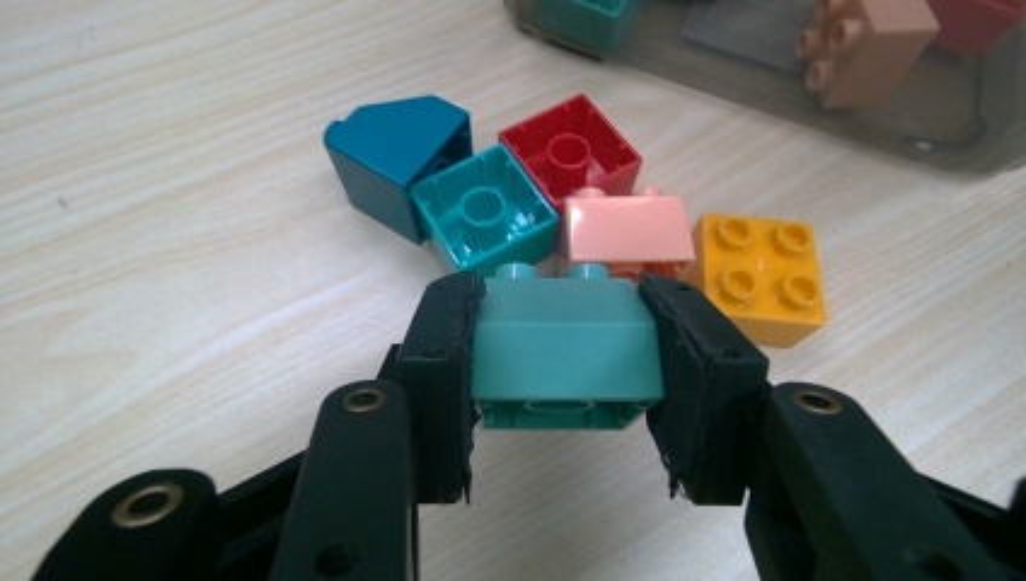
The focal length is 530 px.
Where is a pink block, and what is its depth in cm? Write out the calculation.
Position in the image: (627, 231)
Opposite edges: (565, 232), (691, 237)
Apparent size = sqrt((691 - 565)**2 + (237 - 232)**2) = 126 px
Actual size ~ 3.2 cm
Distance from the camera = focal length * actual size / apparent size = 530 * 3.2 / 126 = 13.5 cm
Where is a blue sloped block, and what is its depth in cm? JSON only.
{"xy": [393, 163], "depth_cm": 14.4}
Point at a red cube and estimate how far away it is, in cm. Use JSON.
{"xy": [574, 146], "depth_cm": 16.2}
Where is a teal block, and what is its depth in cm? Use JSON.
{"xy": [562, 352], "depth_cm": 8.4}
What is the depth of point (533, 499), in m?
0.136
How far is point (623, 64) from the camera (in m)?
0.200
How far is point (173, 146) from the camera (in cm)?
18.7
